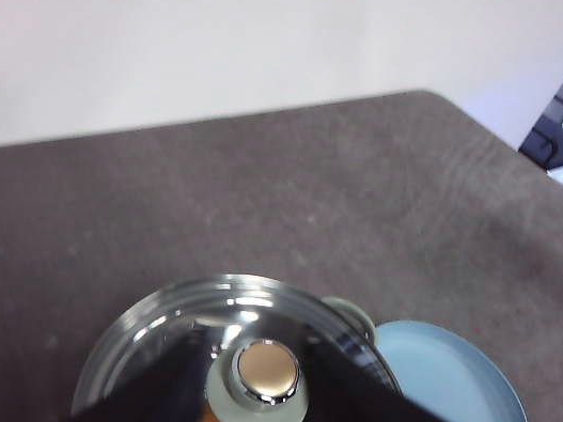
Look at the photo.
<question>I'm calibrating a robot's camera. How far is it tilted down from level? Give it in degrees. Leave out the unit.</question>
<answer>40</answer>
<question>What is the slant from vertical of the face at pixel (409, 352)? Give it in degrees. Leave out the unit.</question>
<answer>87</answer>
